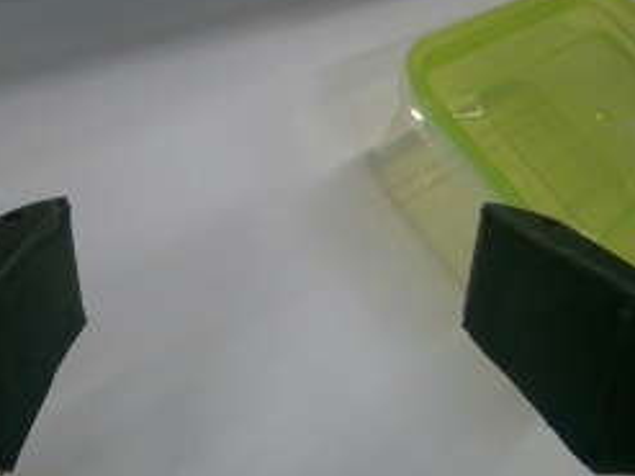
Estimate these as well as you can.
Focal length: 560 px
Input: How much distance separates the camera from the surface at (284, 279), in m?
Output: 0.188 m
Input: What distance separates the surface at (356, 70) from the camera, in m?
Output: 0.252 m
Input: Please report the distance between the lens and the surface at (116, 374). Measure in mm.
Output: 150 mm
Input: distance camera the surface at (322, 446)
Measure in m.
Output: 0.166 m
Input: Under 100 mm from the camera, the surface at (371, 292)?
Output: No
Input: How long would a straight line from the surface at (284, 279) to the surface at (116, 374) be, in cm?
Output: 6.4 cm
